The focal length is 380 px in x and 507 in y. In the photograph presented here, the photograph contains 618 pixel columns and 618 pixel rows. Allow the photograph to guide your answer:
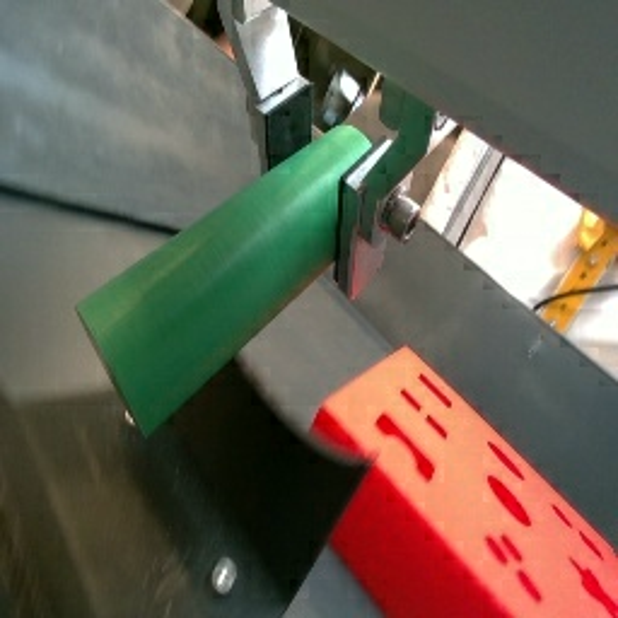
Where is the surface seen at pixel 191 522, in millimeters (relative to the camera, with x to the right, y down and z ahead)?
(-50, 72, 169)

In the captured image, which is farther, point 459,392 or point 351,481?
point 459,392

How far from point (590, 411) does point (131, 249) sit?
53.8cm

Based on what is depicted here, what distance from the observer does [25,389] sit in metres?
0.17

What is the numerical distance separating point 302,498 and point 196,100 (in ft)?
1.31

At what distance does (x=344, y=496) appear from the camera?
0.15 metres

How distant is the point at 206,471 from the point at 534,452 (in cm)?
45.4

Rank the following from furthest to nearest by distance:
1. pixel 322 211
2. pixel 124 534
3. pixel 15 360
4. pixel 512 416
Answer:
1. pixel 512 416
2. pixel 15 360
3. pixel 124 534
4. pixel 322 211

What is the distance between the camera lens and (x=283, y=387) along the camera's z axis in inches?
12.33

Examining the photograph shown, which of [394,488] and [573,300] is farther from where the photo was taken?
[573,300]

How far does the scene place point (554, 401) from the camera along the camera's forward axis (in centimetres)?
47.6

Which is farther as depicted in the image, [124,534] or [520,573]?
[520,573]

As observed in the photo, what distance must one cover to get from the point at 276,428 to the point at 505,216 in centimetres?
56.7

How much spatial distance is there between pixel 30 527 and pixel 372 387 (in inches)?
8.22

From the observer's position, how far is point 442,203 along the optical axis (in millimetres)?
619

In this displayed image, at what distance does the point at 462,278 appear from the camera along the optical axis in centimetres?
54.8

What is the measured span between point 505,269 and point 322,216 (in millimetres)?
559

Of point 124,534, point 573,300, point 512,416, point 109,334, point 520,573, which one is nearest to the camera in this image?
point 109,334

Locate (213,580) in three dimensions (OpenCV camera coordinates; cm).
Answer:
(-3.6, 8.3, 15.2)

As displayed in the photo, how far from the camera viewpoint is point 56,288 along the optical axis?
0.24 meters

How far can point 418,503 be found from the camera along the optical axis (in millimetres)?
200

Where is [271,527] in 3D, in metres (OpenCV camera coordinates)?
(-0.014, 0.075, 0.172)

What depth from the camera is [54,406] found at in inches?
6.69
